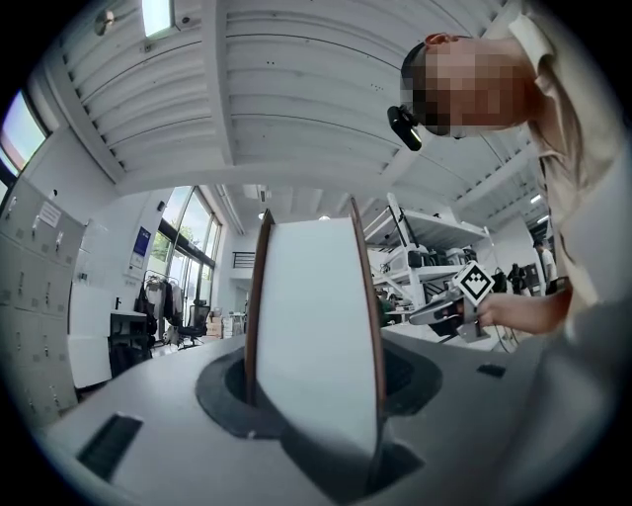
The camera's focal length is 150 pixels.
### How far from point (401, 162) is point (189, 269)? Report lengths in m. Leave out the unit.
5.56

### Quick check: how far is point (345, 189) from point (243, 234)? Report lengths in m. Leave out the unit.
7.00

### How much distance lies between point (254, 175) and point (405, 166), point to point? Report lengths in m. Leave out the unit.
1.80

### How far off is point (243, 234) from whoever took this picture? Report lengths in m. Leave out the unit.
7.37

